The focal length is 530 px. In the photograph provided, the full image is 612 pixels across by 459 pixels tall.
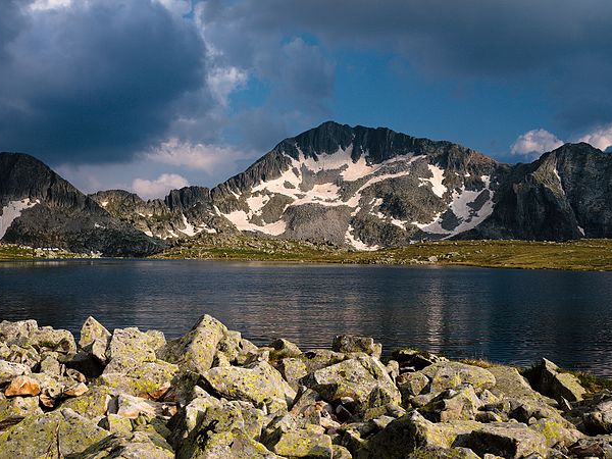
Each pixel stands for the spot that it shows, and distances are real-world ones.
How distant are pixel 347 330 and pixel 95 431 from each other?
52698mm

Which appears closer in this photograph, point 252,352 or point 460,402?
point 460,402

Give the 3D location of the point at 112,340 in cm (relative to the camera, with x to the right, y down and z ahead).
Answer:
(-961, 552, 2634)

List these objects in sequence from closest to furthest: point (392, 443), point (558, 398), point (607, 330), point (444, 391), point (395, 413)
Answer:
1. point (392, 443)
2. point (395, 413)
3. point (444, 391)
4. point (558, 398)
5. point (607, 330)

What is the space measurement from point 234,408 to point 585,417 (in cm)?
1355

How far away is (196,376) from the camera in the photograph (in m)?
20.6

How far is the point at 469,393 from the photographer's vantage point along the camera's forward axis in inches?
848

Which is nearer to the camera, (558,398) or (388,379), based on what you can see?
(388,379)

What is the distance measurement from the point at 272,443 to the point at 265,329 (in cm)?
5074

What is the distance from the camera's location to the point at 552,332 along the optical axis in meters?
68.3

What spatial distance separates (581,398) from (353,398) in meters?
15.3

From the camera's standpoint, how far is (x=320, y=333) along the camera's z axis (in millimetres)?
63979

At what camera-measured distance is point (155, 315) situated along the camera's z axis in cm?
7754

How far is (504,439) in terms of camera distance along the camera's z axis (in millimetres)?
15495

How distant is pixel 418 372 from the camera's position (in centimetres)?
2783

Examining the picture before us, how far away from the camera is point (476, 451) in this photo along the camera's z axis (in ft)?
51.8

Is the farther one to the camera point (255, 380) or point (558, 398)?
point (558, 398)

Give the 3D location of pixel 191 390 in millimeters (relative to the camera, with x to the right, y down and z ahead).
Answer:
(-4390, 6156, 20312)

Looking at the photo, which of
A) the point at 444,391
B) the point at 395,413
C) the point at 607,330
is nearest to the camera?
the point at 395,413

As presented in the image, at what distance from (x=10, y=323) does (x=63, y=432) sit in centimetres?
3325

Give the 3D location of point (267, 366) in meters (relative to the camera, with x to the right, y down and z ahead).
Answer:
(-1.70, 6.11, 23.65)

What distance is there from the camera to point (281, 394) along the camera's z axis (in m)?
22.0

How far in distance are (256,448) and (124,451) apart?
339 cm
